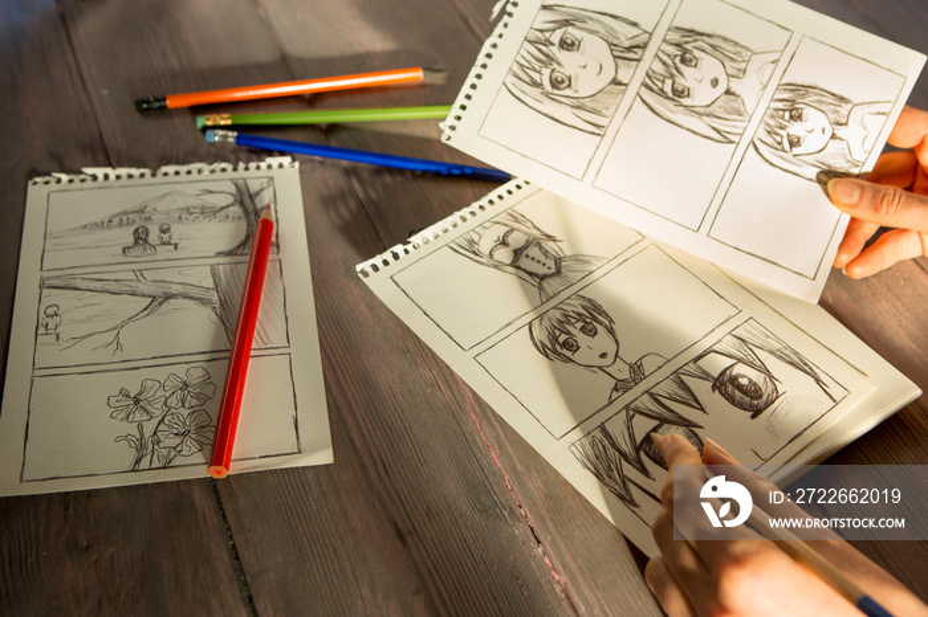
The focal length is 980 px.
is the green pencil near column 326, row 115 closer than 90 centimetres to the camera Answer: yes
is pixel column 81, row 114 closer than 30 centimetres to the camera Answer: no
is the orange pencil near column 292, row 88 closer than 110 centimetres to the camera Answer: yes
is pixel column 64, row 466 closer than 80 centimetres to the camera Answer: yes
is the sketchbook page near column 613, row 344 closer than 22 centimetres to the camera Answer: no
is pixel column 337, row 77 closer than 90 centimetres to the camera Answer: yes
